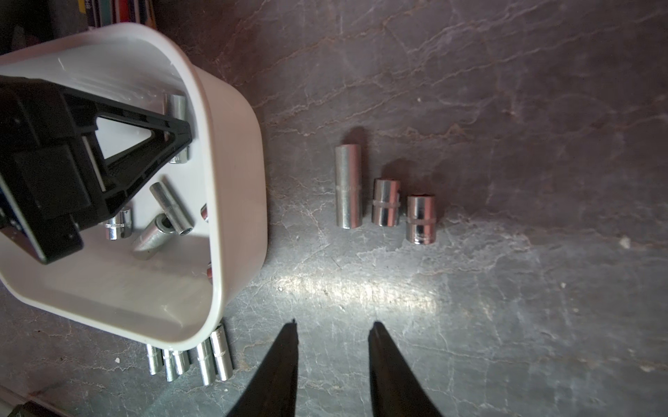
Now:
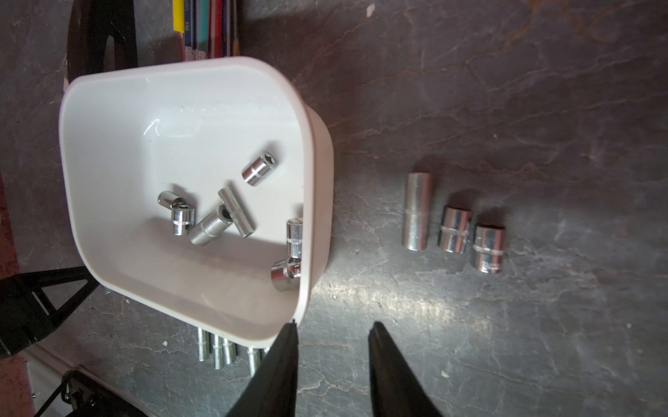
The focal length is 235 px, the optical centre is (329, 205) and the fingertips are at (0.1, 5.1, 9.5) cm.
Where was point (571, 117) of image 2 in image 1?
[489, 72]
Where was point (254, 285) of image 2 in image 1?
[195, 285]
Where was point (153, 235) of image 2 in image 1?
[90, 243]
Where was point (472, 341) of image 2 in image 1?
[418, 319]
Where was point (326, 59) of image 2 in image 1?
[247, 33]
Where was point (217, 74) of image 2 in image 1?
[110, 46]
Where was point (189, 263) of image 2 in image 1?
[128, 269]
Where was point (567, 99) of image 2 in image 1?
[483, 54]
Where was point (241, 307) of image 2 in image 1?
[177, 309]
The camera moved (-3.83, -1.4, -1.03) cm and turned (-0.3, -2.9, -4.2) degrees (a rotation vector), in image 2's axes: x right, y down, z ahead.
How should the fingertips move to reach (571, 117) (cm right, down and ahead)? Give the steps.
Match in image 1: (489, 72)
Lens distortion: small
With the camera's turn undone = (489, 72) rotated by (0.3, 2.9, 4.2) degrees = (517, 78)
Shift in x = 517 - 571 = -54 px
Pixels from centre = 517 - 329 = 188 px
Depth = (focal length * move right - pixels from centre * move ahead) / shift = (235 * (-3.83) - 188 * (-1.03)) / (-54) = (-900.05 - (-193.64)) / (-54) = -706.41 / (-54) = 13.1 cm
Right of the camera: about 13.5 cm
Down from the camera: about -4.6 cm
From the fingertips = (right, down, depth) - fingertips = (13.5, -4.6, 13.1) - (0.1, 5.1, 9.5) = (13.4, -9.7, 3.6) cm
If I closed now, would that point be between the fingertips? no
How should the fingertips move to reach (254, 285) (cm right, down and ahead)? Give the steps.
Match in image 1: (195, 285)
Lens distortion: small
With the camera's turn undone = (195, 285) rotated by (0.3, 2.9, 4.2) degrees = (205, 272)
Shift in x = 205 - 254 = -49 px
Pixels from centre = 205 - 329 = -124 px
Depth = (focal length * move right - pixels from centre * move ahead) / shift = (235 * (-3.83) - (-124) * (-1.03)) / (-49) = (-900.05 - 127.72) / (-49) = -1027.77 / (-49) = 21.0 cm
Right of the camera: about -6.7 cm
Down from the camera: about 6.7 cm
From the fingertips = (right, down, depth) - fingertips = (-6.7, 6.7, 21.0) - (0.1, 5.1, 9.5) = (-6.8, 1.6, 11.5) cm
If I closed now, would that point be between the fingertips? no
